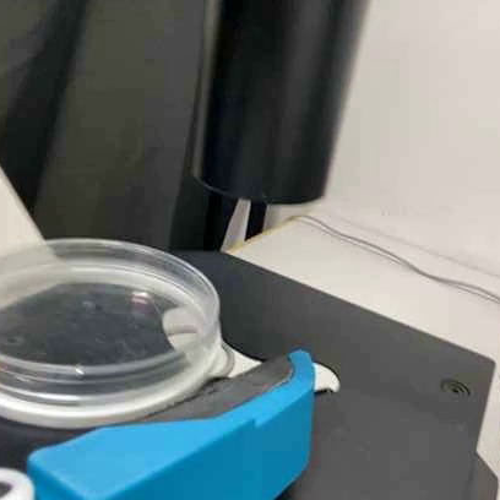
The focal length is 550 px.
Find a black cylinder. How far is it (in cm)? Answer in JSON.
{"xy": [278, 55], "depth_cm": 15.6}
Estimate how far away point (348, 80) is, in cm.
17.2
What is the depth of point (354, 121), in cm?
87.8
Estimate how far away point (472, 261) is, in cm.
86.9
